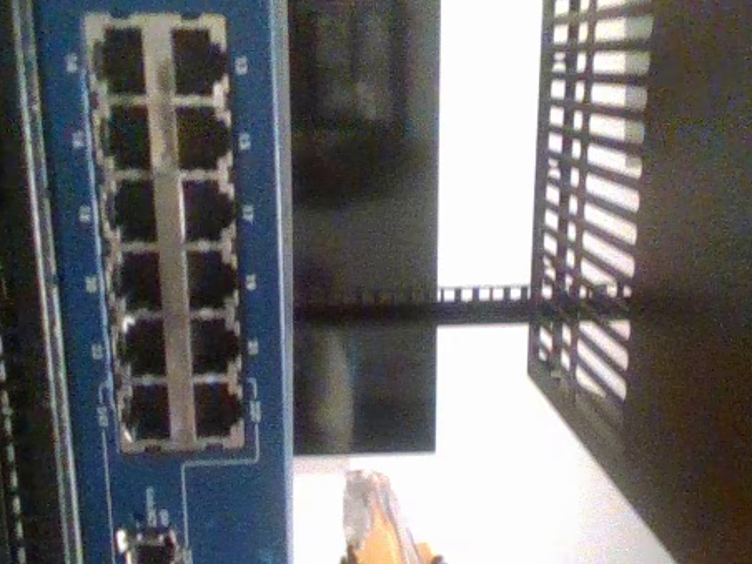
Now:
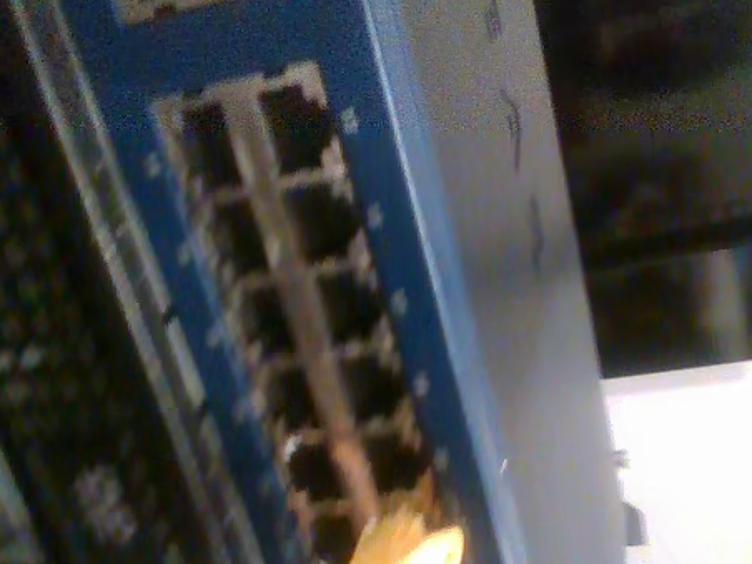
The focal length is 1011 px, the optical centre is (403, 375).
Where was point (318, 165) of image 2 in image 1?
[209, 93]
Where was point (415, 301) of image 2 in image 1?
[260, 216]
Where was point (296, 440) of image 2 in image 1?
[136, 314]
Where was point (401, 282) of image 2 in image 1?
[253, 198]
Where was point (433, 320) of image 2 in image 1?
[271, 232]
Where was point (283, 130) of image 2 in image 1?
[185, 61]
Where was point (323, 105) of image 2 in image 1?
[223, 50]
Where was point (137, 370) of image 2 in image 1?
[23, 224]
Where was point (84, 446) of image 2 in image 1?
out of view
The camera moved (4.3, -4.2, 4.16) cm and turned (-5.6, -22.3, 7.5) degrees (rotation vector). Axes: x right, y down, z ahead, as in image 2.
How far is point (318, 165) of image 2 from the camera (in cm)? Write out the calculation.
Match in image 1: (209, 93)
Lens distortion: small
Corrected for the turn = (209, 93) rotated by (5.6, 22.3, -7.5) degrees = (564, -13)
Parallax in x = 564 - 318 = 246 px
Pixels from centre = 564 - 403 = 161 px
Depth = (focal length * move right - pixels from centre * move ahead) / parallax = (1011 * 4.3 - 161 * 4.16) / 246 = (4347.3 - 669.76) / 246 = 3677.54 / 246 = 14.9 cm
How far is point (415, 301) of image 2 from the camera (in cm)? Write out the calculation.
Match in image 1: (260, 216)
Lens distortion: small
Corrected for the turn = (260, 216) rotated by (5.6, 22.3, -7.5) degrees = (632, 102)
Parallax in x = 632 - 415 = 217 px
Pixels from centre = 632 - 403 = 229 px
Depth = (focal length * move right - pixels from centre * move ahead) / parallax = (1011 * 4.3 - 229 * 4.16) / 217 = (4347.3 - 952.64) / 217 = 3394.66 / 217 = 15.6 cm
